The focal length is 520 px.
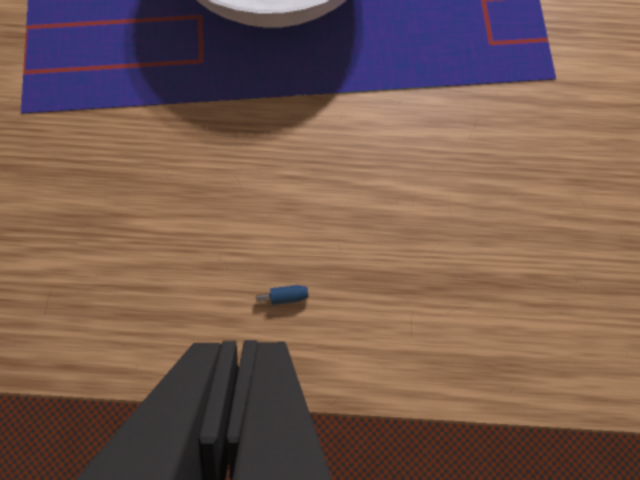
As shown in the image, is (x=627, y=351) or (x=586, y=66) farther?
(x=586, y=66)

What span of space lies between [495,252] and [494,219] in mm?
26

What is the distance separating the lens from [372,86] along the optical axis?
42.2 cm

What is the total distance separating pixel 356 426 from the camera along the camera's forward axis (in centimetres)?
112.1

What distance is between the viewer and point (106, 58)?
0.421 m

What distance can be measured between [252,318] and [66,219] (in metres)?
0.162

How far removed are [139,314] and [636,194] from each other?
0.388m

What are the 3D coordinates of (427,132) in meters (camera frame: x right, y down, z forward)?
(0.085, -0.085, 0.415)

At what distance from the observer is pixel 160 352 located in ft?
1.206

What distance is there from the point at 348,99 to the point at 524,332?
0.734 feet

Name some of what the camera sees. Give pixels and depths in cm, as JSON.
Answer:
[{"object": "plug", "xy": [284, 295], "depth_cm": 36.8}]

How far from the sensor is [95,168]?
15.73 inches

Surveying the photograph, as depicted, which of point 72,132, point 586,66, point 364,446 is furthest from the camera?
point 364,446

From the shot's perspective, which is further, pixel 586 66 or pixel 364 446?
pixel 364 446

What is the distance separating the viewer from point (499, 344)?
1.235ft

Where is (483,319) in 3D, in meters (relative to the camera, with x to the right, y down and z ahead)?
(0.119, 0.058, 0.380)

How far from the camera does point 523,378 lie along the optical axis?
37.1 cm

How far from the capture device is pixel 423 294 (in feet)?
1.259
